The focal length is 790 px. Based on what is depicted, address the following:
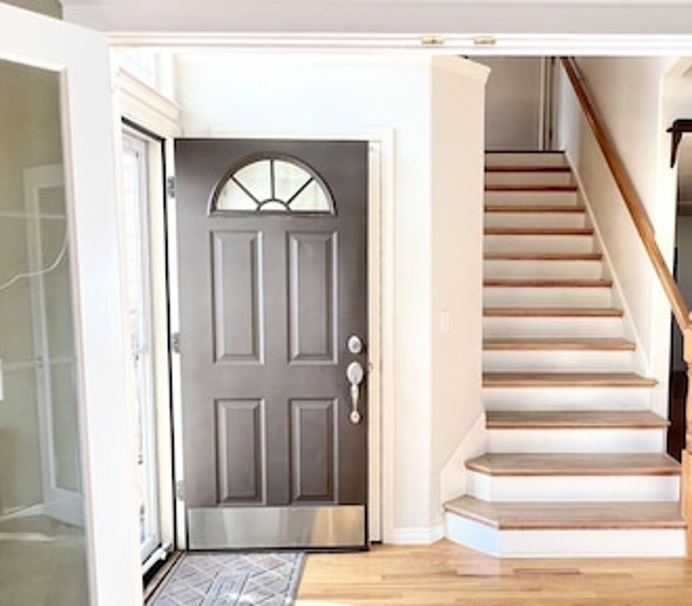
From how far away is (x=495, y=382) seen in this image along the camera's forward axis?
448 centimetres

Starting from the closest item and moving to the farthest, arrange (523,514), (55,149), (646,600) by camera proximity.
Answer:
1. (55,149)
2. (646,600)
3. (523,514)

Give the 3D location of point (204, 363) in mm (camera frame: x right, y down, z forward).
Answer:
(-668, 303, 3903)

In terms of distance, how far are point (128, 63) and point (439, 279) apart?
1.69 meters

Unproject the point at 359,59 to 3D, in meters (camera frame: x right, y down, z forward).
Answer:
(0.08, -1.14, 3.84)

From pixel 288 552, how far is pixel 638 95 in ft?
11.1

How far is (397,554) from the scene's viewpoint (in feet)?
12.6

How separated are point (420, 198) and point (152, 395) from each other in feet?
5.29

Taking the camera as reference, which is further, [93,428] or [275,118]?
[275,118]

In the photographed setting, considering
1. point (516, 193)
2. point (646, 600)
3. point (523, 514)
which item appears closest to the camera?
point (646, 600)

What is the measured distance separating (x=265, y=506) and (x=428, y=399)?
3.19 feet

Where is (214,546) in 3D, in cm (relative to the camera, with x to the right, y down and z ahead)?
(-64, 122, 396)

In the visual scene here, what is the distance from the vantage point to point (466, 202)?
4.15 m

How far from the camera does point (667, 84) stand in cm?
436

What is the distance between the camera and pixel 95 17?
2.07 m

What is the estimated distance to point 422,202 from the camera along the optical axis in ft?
12.8

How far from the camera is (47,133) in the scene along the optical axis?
202 cm

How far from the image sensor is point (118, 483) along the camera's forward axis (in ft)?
6.81

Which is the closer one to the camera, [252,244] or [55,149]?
[55,149]

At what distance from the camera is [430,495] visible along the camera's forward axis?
13.1 ft

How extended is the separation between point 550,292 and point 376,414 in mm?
1767

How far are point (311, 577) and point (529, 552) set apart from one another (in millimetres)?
1066

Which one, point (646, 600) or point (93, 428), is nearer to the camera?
point (93, 428)
